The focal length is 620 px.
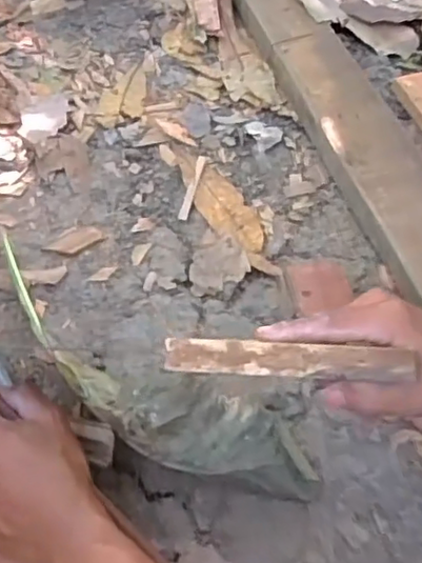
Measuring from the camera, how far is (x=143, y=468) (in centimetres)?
59.9

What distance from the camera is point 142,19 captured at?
2.890 ft

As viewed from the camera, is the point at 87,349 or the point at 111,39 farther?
the point at 111,39

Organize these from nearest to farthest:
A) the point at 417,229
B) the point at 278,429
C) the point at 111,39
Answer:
the point at 278,429, the point at 417,229, the point at 111,39

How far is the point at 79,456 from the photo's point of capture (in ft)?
1.488

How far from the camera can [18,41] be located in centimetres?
80.6

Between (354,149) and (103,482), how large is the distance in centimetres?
45.4

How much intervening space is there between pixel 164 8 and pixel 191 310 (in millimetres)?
505

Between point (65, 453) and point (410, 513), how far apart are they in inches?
13.23

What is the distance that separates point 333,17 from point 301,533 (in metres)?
0.657

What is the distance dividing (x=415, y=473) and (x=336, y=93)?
43.5 cm

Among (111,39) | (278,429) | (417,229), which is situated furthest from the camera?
(111,39)

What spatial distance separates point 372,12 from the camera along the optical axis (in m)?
0.940

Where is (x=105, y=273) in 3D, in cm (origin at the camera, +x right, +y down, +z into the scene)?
(-11.7, -1.2, 67.7)

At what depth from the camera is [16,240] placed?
66.8 cm

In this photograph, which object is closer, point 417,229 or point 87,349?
point 87,349

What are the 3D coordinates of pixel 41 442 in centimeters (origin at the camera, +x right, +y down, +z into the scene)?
(-11.9, 10.7, 44.4)

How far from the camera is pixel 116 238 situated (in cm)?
70.0

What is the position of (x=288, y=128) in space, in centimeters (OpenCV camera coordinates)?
(10.1, -20.6, 81.8)

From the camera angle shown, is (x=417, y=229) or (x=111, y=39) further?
(x=111, y=39)

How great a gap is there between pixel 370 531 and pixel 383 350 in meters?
0.258

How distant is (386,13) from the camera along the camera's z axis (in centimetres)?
94.0

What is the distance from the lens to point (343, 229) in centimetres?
76.3
